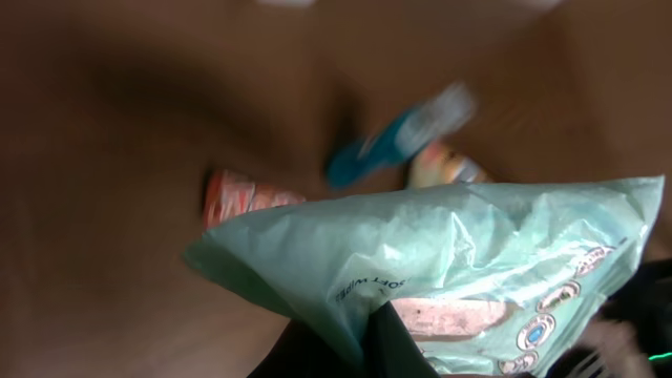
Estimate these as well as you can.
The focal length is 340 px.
Report the depth difference of the surface at 296,193 with respect to the surface at 34,161. Use millimetres. Roughly is fine.
Answer: 106 mm behind.
Of the two, the surface at 508,60 and the surface at 129,198, which is closest to the camera?
Answer: Closer: the surface at 129,198
Where along the depth axis is the surface at 615,37, counting from the camera? Use millimetres. Roughly is fine.
Answer: It's about 773 mm away.
Where along the depth axis is the surface at 651,306, counting from the camera? Use millimetres. Roughly is fine.
Answer: The depth is 325 mm.
How far does the surface at 129,198 sit from the surface at 138,53? Use millimetres. Roughly is fine.
Answer: ~143 mm
Checking: how far is the surface at 615,37 from the surface at 34,161? Use millimetres. Roughly is fine.
Answer: Roughly 1063 mm in a straight line.
